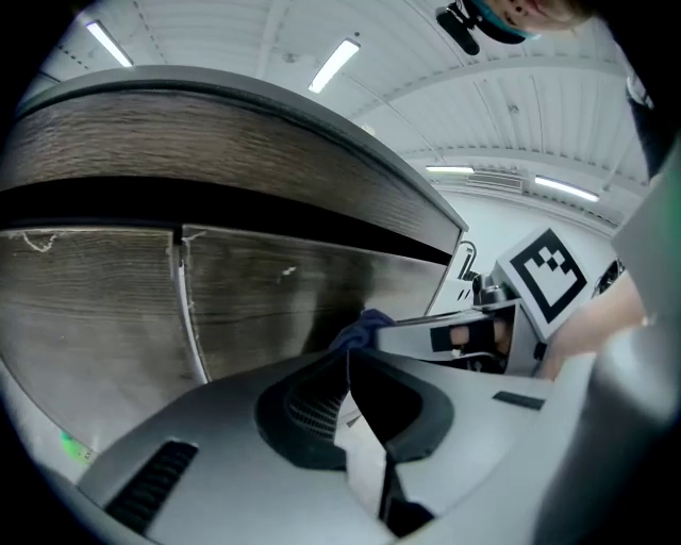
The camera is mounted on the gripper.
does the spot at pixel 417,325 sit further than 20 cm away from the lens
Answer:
No
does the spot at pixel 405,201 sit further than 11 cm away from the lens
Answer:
Yes
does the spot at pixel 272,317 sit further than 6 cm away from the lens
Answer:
Yes
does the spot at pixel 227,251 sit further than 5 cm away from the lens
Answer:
Yes
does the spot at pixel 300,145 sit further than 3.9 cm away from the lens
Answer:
Yes
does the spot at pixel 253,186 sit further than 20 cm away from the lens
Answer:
No
